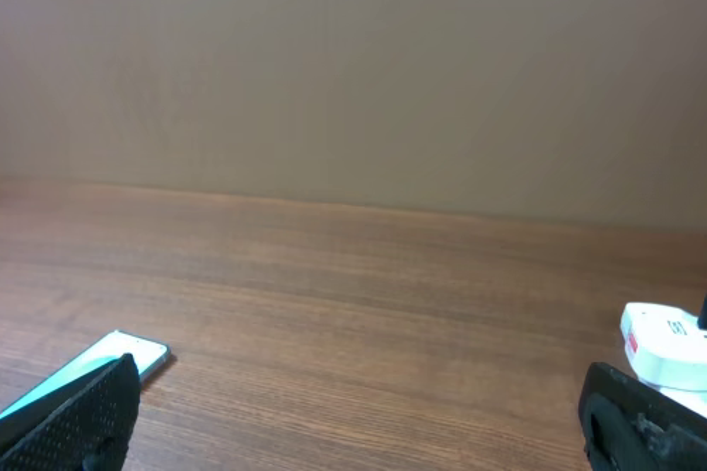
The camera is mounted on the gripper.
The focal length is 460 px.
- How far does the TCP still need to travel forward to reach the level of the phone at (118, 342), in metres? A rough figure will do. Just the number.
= 0.23
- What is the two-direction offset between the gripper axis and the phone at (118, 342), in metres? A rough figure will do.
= left by 0.21; down by 0.19
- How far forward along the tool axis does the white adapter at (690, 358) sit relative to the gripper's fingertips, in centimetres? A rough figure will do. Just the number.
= 16
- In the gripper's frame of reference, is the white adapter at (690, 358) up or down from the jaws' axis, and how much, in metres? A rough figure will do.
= down by 0.13
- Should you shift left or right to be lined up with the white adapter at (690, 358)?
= right
